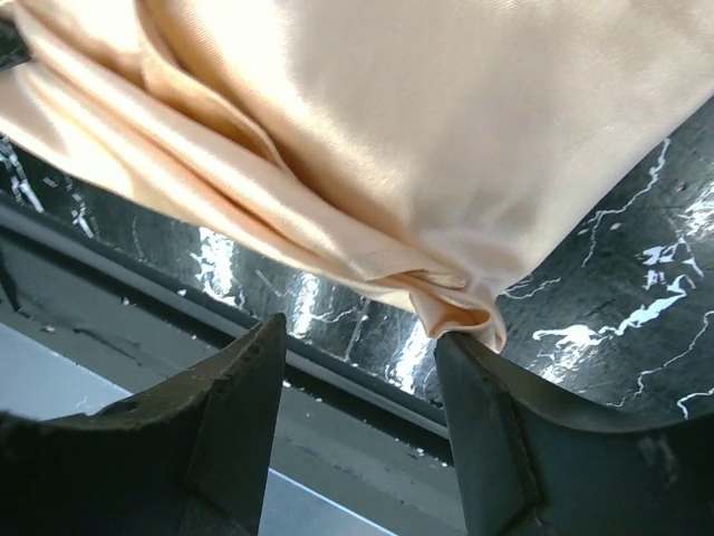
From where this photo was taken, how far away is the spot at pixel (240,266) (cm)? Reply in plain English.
In camera coordinates, the spot at pixel (240,266) has a depth of 20.7 centimetres.
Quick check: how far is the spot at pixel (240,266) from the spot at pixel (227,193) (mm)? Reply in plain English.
Measured point to point, the spot at pixel (240,266) and the spot at pixel (227,193) are 69 millimetres apart.
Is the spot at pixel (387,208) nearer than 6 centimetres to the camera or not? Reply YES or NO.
NO
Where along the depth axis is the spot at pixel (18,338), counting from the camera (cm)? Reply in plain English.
The spot at pixel (18,338) appears at a camera distance of 37.2 centimetres.
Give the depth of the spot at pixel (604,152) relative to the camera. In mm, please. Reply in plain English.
From the viewpoint of this photo, the spot at pixel (604,152) is 108 millimetres away.
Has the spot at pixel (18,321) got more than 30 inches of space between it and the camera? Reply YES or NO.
NO
